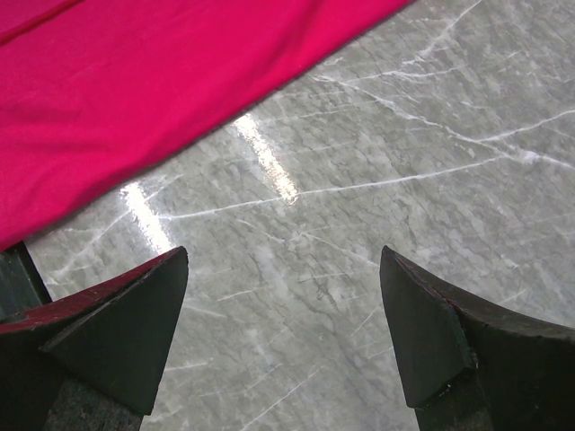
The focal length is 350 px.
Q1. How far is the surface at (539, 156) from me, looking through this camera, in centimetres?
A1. Approximately 33.0 centimetres.

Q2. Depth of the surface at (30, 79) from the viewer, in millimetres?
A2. That's 324 millimetres.

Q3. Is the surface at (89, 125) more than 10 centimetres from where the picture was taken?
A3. yes

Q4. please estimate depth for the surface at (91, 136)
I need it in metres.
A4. 0.314 metres.

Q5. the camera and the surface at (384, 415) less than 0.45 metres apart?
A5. yes

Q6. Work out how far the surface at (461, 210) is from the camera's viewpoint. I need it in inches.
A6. Maybe 12.5 inches.

